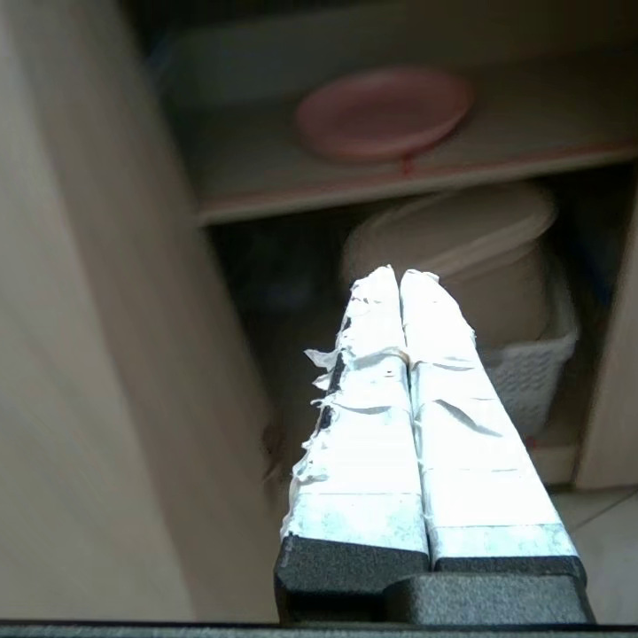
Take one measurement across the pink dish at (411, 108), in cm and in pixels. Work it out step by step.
Physical span ~ 19.0 cm
Opposite edges: (301, 130), (473, 97)
Span in pixels = sqrt((473 - 301)**2 + (130 - 97)**2) = 175 px
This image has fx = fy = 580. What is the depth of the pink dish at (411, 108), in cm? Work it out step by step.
Depth = focal length * physical span / span in pixels = 580 * 19.0 / 175 = 63.0 cm
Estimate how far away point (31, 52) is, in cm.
31.0
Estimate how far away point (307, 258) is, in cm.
112.5
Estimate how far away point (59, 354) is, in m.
0.302
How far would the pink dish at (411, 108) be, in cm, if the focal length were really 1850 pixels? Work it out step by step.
Depth = focal length * physical span / span in pixels = 1850 * 19.0 / 175 = 200.9 cm
